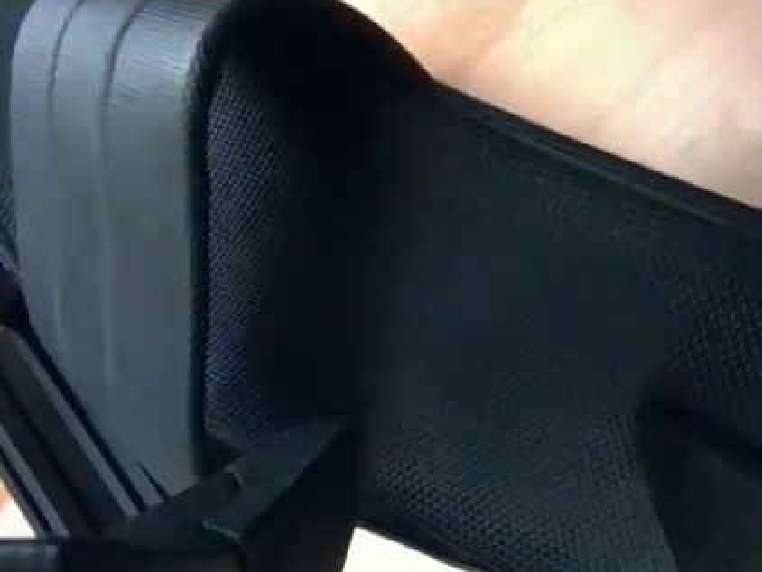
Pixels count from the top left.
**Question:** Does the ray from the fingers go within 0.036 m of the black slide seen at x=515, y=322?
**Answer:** Yep.

